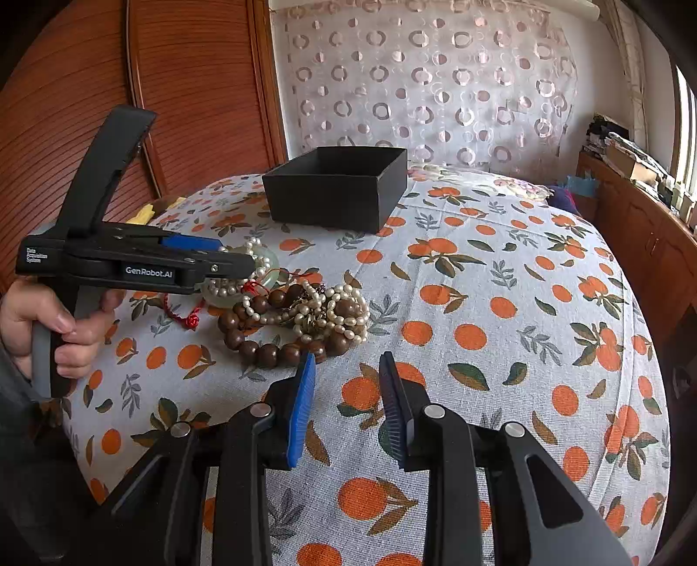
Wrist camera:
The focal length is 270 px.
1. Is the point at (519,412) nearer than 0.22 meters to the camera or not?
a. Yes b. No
a
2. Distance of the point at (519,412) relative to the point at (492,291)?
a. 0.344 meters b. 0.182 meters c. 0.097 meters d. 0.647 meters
c
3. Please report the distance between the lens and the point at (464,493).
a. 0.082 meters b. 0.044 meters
b
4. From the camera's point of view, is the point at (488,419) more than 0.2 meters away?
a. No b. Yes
a
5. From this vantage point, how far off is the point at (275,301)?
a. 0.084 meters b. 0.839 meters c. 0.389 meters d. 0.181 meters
d
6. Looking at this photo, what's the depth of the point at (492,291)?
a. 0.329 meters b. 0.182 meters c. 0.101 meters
b
